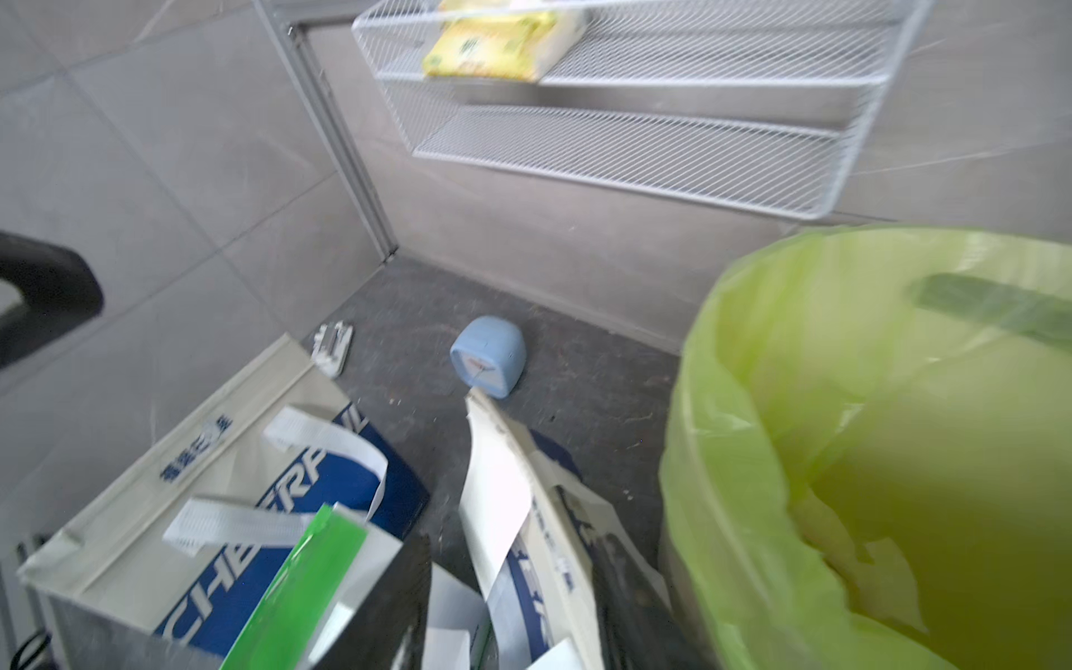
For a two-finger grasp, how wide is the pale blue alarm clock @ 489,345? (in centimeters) 9.7 centimeters.
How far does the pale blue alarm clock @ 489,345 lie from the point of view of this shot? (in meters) 0.500 meters.
